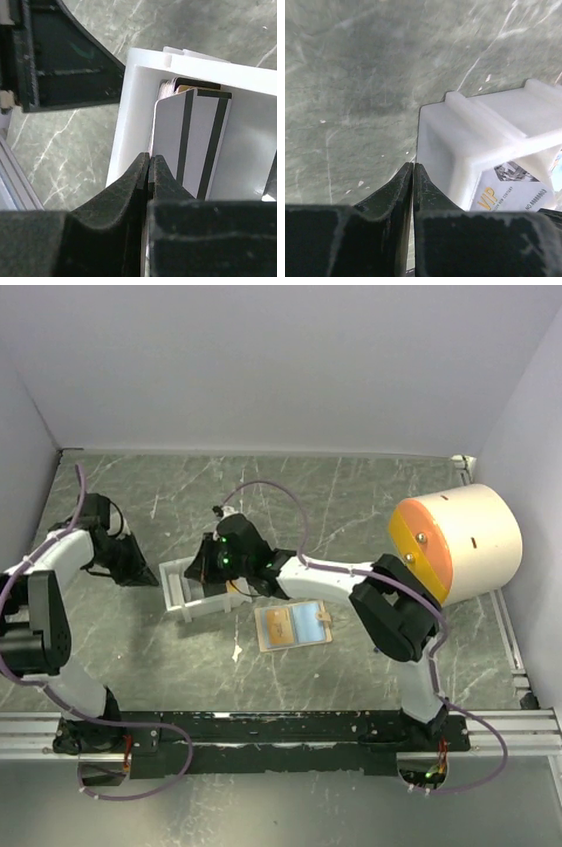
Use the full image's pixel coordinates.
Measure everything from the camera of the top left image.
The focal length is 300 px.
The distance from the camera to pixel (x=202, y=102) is nineteen centimetres.
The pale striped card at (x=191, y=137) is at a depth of nineteen centimetres.
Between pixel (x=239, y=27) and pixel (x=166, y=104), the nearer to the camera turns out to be pixel (x=166, y=104).
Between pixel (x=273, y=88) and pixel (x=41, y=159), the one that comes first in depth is pixel (x=273, y=88).
